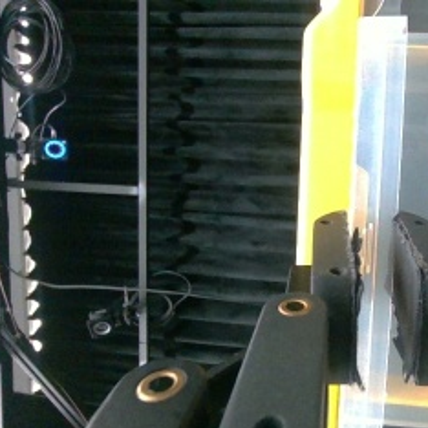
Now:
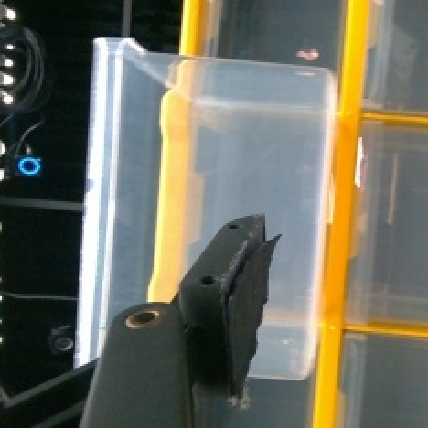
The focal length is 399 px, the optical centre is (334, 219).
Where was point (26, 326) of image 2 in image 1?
[64, 310]
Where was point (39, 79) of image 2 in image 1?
[58, 54]
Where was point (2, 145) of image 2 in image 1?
[26, 128]
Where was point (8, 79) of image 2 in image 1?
[25, 57]
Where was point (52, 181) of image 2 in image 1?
[78, 164]
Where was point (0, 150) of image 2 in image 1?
[24, 134]
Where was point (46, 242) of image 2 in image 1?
[77, 226]
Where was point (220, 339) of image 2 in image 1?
on the gripper
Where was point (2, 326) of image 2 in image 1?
[41, 311]
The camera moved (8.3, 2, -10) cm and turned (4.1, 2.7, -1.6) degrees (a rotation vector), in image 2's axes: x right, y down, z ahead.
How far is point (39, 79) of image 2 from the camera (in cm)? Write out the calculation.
Match in image 1: (58, 54)
Lens distortion: small
Corrected for the turn = (58, 54) rotated by (-4.1, -2.7, 1.6) degrees = (42, 74)
Shift in y = 74 - 79 = -5 px, too small to triangulate
Depth ~ 124.0 cm
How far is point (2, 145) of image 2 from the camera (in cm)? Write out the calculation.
Match in image 1: (26, 128)
Lens distortion: too large to triangulate
Depth ~ 130.6 cm
